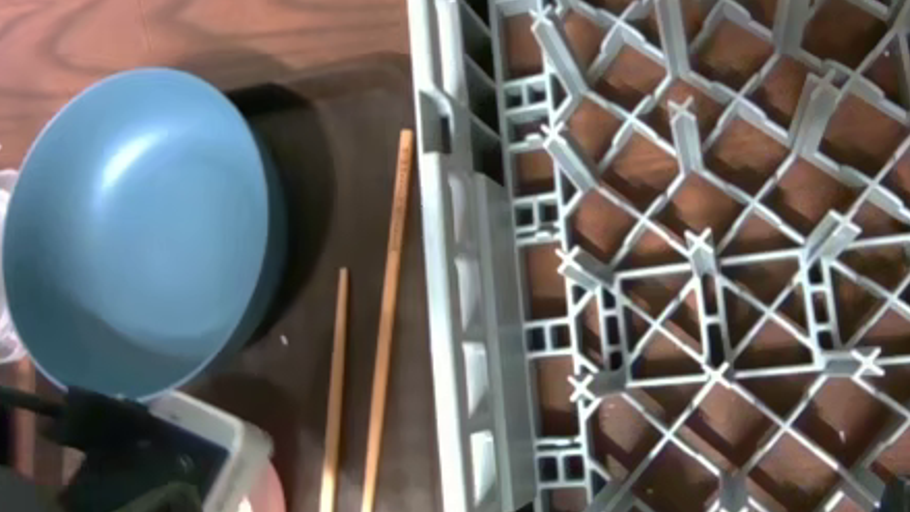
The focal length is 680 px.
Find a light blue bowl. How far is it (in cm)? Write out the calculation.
Pixel: (144, 233)
Edges: (65, 105), (208, 363)
Apparent size = √((208 − 65)² + (363 − 105)²) = 295 px
True size ≈ 18.2 cm
Distance = focal length × true size / apparent size = 680 × 18.2 / 295 = 42.0 cm
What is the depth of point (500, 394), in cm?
32.0
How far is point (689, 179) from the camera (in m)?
0.349
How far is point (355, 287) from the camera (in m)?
0.402
